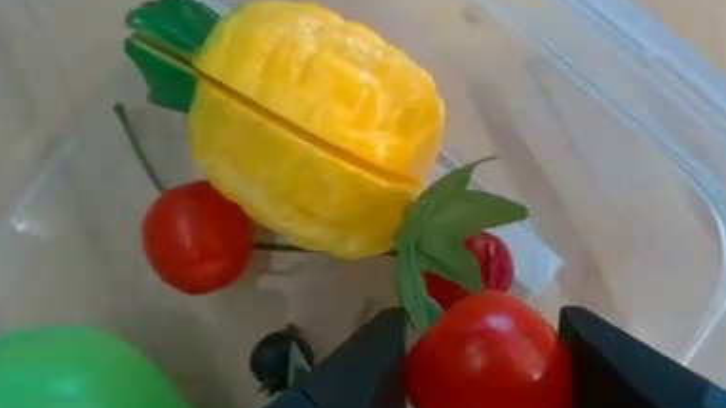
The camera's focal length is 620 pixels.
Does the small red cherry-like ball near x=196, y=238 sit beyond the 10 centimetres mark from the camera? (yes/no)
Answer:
Yes.
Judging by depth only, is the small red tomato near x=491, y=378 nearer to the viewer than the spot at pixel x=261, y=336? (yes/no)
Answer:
Yes.
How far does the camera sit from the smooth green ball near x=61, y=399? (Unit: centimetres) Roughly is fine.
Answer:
About 12 centimetres.
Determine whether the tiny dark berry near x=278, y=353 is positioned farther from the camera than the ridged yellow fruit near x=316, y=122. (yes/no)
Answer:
Yes.
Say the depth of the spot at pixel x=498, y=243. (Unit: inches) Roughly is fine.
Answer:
That's 5 inches.
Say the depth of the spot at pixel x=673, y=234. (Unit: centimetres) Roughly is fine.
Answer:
That's 17 centimetres.
